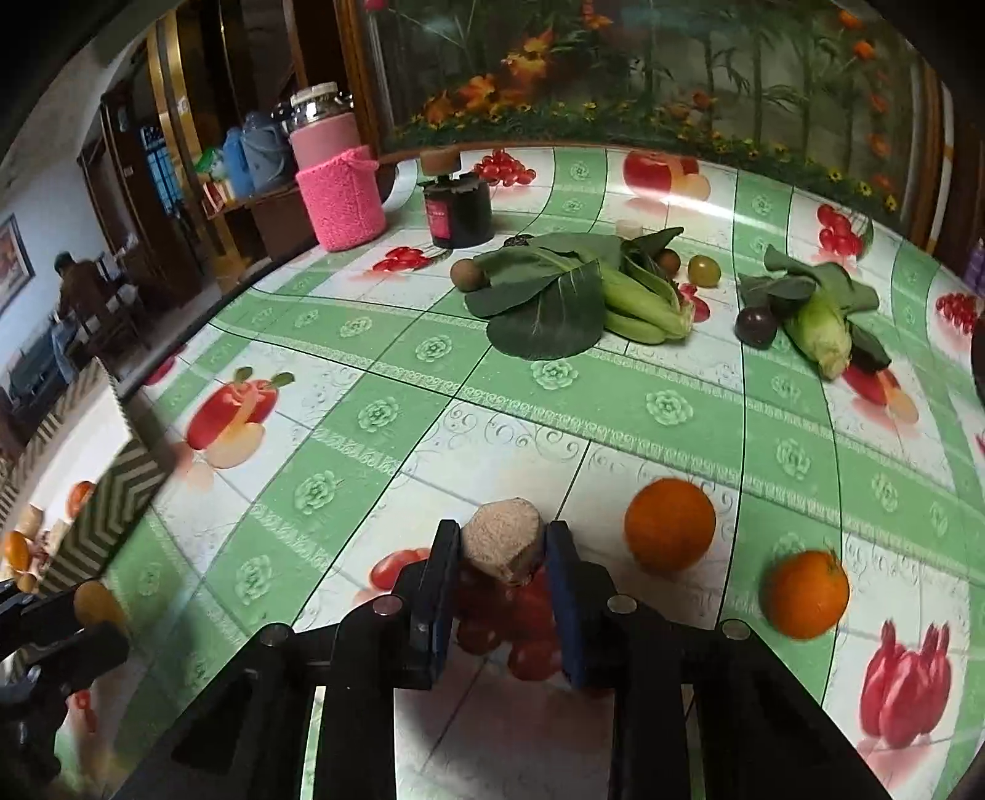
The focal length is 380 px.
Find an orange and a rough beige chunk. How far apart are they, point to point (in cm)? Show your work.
Orange: at (668, 526), depth: about 10.5 cm
Rough beige chunk: at (504, 534), depth: about 11.3 cm
Difference in the image plane: about 5.0 cm
Depth difference = 11.3 - 10.5 = 0.8 cm
Distance = sqrt(difference in the image plane^2 + depth difference^2) = sqrt(5.0^2 + 0.8^2) = 5.1 cm
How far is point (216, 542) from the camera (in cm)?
13.9
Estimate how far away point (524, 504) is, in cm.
11.9
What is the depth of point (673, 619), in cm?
10.5
